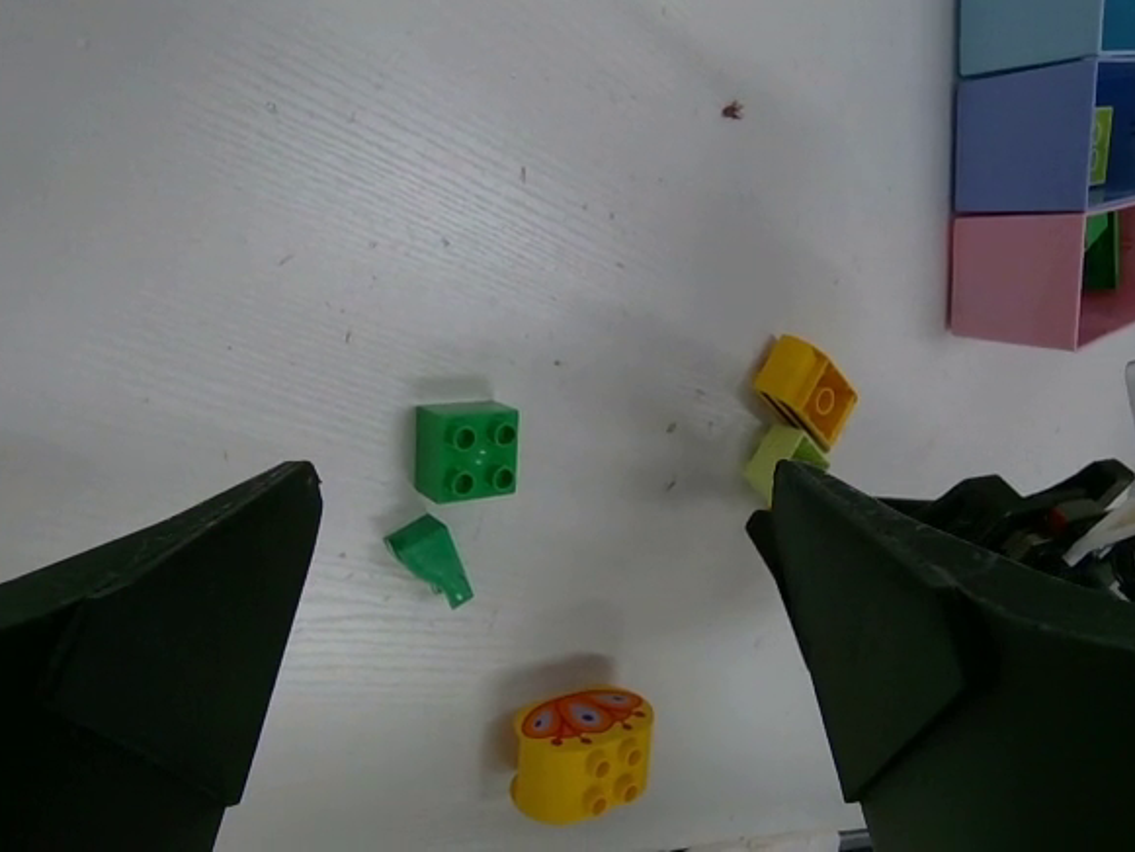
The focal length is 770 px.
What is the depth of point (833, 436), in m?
0.377
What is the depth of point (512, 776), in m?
0.325
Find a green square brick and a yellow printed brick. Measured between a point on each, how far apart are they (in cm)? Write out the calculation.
Green square brick: at (465, 450), depth ~ 26.0 cm
Yellow printed brick: at (583, 757), depth ~ 29.5 cm
Gap across the image ~ 12.8 cm
Depth gap = 29.5 - 26.0 = 3.5 cm
Distance = sqrt(gap across the image**2 + depth gap**2) = sqrt(12.8**2 + 3.5**2) = 13.3 cm
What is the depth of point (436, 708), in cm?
29.8
